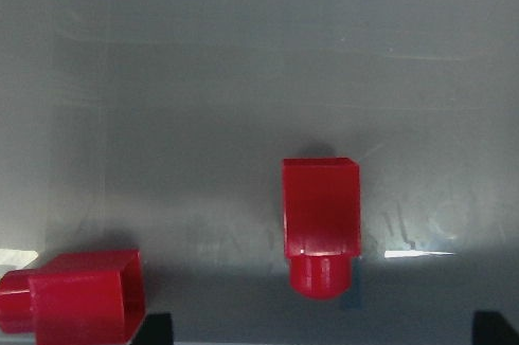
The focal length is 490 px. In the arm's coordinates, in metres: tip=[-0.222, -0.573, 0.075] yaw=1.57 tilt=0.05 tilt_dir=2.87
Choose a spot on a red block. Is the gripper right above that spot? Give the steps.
Red block: pixel (322, 236)
Where the gripper would land: (316, 278)
Error right in the picture ≈ 0.002 m
Error up in the picture ≈ 0.018 m
Picture right, in the arm's axes = (cos(yaw), sin(yaw)) = (cos(1.57), sin(1.57)) = (0.001, 1.000)
Picture up, in the arm's axes = (-sin(yaw), cos(yaw)) = (-1.000, 0.001)
Move = error right × picture right + error up × picture up = 0.002 × (0.001, 1.000) + 0.018 × (-1.000, 0.001) = (-0.018, 0.002) m
New position = tip + move = (-0.222, -0.573) + (-0.018, 0.002) = (-0.240, -0.571) m
Distance to move = √((-0.018)² + 0.002²) = 0.018 m
Lined up (within 0.02 m)? 0.018 < 0.02, so yes
